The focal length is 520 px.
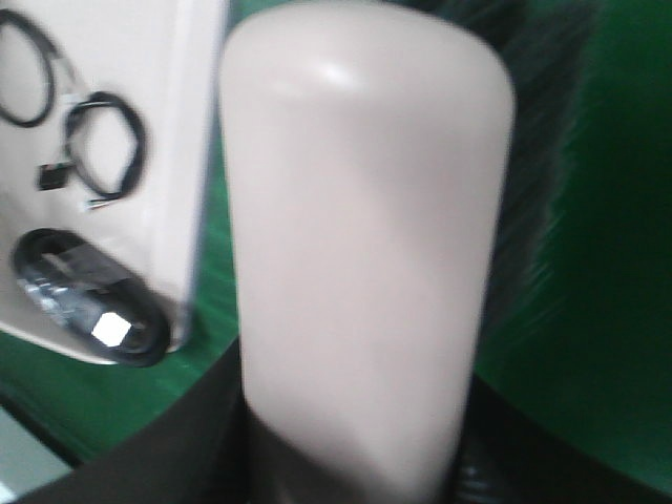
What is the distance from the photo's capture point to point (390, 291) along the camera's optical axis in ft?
0.245

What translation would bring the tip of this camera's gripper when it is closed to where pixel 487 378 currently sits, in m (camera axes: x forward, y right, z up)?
(0.082, 0.059, -0.025)

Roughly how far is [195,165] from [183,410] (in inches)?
6.75

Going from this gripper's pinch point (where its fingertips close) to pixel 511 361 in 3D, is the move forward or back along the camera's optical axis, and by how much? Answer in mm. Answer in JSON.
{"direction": "forward", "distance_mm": 76}

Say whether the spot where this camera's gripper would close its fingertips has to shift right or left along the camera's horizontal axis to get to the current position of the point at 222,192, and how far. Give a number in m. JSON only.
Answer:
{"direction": "left", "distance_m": 0.052}

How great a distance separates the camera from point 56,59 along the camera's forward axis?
0.257 metres

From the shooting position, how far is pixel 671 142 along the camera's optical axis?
0.161 m

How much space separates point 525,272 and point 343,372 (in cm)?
13.4

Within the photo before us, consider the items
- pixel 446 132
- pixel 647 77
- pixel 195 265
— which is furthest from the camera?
pixel 195 265

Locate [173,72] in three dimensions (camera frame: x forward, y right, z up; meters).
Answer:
(0.231, -0.071, 0.072)

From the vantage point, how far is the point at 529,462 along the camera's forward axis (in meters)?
0.069

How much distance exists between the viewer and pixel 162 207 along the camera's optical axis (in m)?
0.249

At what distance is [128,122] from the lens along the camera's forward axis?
0.240 m

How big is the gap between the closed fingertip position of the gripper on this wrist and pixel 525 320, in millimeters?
99

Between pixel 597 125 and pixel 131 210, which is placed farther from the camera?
pixel 131 210

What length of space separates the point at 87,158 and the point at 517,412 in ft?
0.797

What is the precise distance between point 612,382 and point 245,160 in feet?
0.543

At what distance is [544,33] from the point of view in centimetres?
16.2

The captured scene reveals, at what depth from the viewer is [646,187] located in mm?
167

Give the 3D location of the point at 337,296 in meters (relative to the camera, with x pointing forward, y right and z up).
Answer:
(0.076, 0.000, -0.009)

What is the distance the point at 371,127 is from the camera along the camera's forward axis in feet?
0.220

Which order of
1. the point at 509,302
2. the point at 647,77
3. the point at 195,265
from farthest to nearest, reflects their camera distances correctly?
the point at 195,265 → the point at 509,302 → the point at 647,77

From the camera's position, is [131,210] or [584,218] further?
[131,210]

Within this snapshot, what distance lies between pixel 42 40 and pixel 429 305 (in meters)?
0.262

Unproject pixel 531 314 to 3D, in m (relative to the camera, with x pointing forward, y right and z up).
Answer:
(0.190, 0.071, -0.028)

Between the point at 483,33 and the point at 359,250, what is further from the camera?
the point at 483,33

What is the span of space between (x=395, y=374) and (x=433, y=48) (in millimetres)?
44
